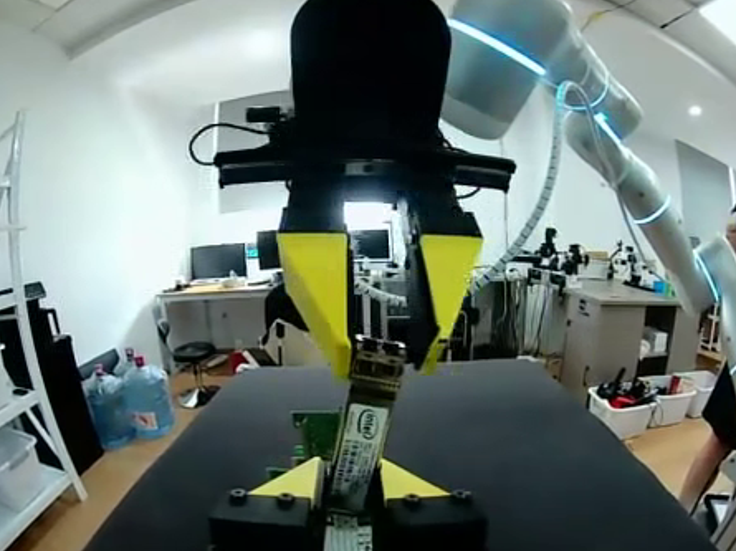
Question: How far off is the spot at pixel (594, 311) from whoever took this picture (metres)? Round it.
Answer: 1.7 m

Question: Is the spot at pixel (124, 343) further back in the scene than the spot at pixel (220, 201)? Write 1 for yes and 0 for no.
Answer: 0

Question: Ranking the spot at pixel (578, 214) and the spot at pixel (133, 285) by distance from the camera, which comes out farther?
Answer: The spot at pixel (578, 214)

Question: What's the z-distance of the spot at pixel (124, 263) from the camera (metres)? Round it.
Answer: 2.1 m

